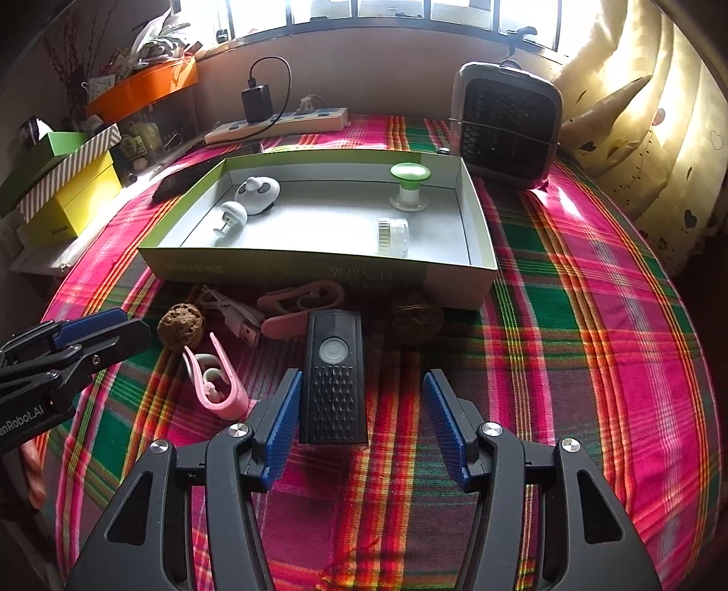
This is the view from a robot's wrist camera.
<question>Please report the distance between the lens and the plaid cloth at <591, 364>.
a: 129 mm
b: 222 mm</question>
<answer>a</answer>
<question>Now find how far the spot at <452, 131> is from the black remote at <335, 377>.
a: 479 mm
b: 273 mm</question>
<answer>b</answer>
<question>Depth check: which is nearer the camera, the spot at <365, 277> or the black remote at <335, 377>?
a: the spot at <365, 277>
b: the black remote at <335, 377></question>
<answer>b</answer>
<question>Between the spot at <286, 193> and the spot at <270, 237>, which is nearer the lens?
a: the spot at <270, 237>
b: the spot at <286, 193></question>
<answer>a</answer>
